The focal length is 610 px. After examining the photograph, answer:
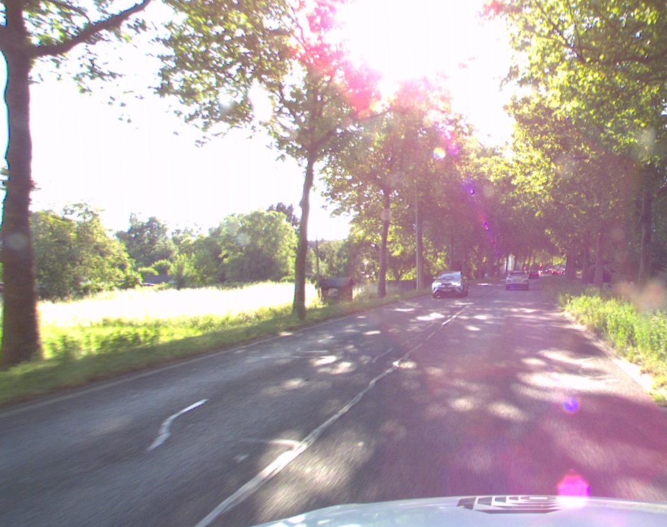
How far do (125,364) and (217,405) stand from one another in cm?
348

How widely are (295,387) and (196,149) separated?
1427 centimetres

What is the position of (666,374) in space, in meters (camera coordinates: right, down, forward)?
(4.17, 1.40, 6.88)

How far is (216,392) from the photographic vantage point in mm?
8321

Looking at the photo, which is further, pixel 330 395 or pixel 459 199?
pixel 459 199

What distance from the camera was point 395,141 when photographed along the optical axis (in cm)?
3157

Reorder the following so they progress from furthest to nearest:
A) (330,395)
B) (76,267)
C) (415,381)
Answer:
(76,267), (415,381), (330,395)

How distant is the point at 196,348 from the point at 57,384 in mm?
3591

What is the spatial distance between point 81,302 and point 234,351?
60.4 meters

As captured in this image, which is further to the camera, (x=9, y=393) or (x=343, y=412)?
(x=9, y=393)

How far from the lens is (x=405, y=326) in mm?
16807

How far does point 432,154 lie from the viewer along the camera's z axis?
107 ft

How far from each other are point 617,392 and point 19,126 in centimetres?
1012

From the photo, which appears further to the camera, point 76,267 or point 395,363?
point 76,267

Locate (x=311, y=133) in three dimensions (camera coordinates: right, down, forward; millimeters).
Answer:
(-546, -4774, 23827)

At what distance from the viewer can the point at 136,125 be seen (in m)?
14.5

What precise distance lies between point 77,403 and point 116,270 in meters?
73.7

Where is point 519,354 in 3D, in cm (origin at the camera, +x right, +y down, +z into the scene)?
(339, 164, 1055)

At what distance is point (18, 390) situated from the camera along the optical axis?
337 inches

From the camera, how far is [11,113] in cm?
1140

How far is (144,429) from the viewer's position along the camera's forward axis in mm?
6644

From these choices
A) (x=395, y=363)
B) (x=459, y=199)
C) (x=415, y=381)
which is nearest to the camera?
(x=415, y=381)

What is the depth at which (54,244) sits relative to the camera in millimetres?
70320
